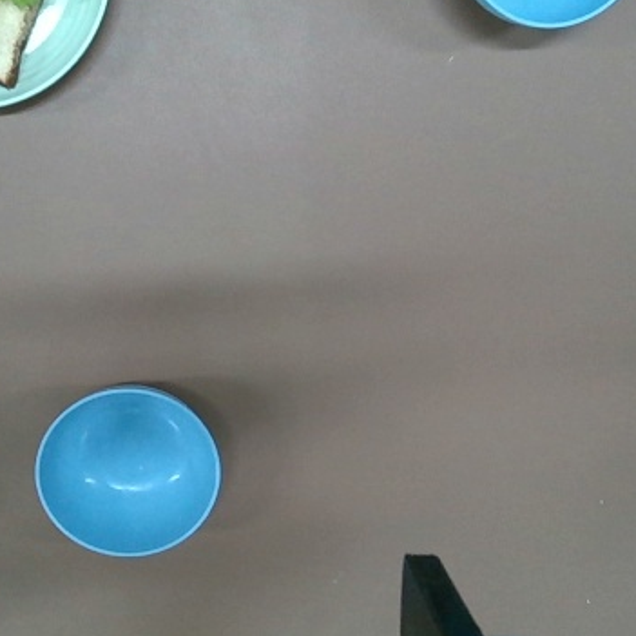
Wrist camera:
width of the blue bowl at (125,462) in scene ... 135 millimeters.
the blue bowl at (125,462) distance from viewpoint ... 561 millimeters.
